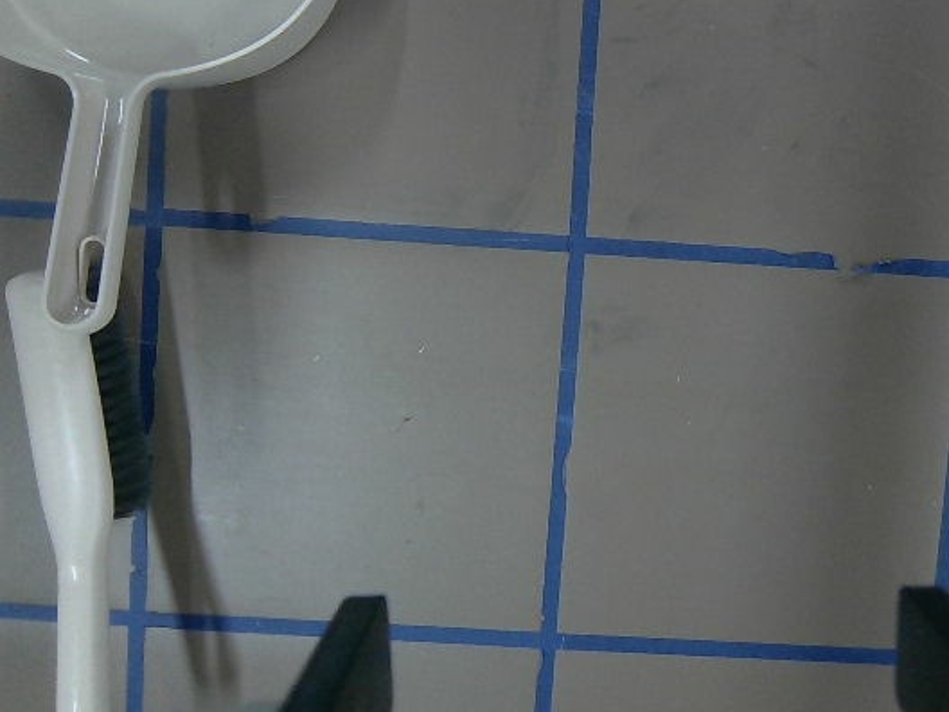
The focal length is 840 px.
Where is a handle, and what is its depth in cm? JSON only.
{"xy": [90, 227], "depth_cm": 40.5}
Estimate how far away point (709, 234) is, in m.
0.49
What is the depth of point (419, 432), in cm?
49.3
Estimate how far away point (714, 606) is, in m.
0.51
